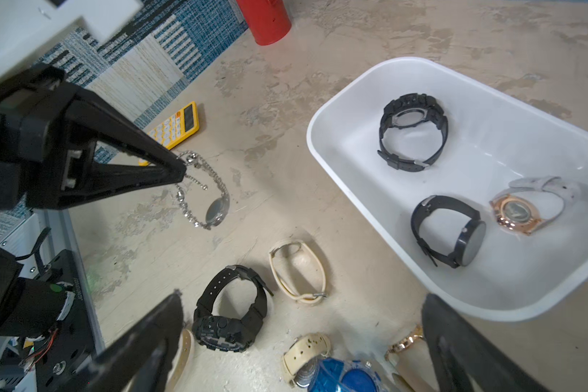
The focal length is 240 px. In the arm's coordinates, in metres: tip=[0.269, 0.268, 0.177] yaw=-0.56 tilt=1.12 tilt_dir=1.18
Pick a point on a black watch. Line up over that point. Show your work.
Black watch: pixel (219, 332)
Spot straight below the gripper: (363, 342)
Offset right in the image ≈ -0.121 m
Offset up in the image ≈ 0.004 m
Image right, in the arm's axes = (cos(yaw), sin(yaw)) = (cos(-0.56), sin(-0.56)) = (0.847, -0.531)
Image up, in the arm's axes = (-sin(yaw), cos(yaw)) = (0.531, 0.847)
Move = offset right · image right + offset up · image up = -0.121 · (0.847, -0.531) + 0.004 · (0.531, 0.847) = (-0.100, 0.068) m
Target = tip + move = (0.269, 0.268) + (-0.100, 0.068) = (0.169, 0.336) m
Length of the move = √((-0.100)² + 0.068²) = 0.121 m
Lined up to begin with (within 0.02 m)? 0.121 ≥ 0.02, so no
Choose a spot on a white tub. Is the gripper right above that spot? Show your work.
White tub: pixel (507, 142)
Spot straight below the gripper: (363, 342)
Offset right in the image ≈ 0.165 m
Offset up in the image ≈ 0.149 m
Image right, in the arm's axes = (cos(yaw), sin(yaw)) = (cos(-0.56), sin(-0.56)) = (0.847, -0.531)
Image up, in the arm's axes = (-sin(yaw), cos(yaw)) = (0.531, 0.847)
Move = offset right · image right + offset up · image up = 0.165 · (0.847, -0.531) + 0.149 · (0.531, 0.847) = (0.219, 0.039) m
Target = tip + move = (0.269, 0.268) + (0.219, 0.039) = (0.488, 0.307) m
Length of the move = √(0.219² + 0.039²) = 0.222 m
Lined up (within 0.02 m)? 0.222 ≥ 0.02, so no
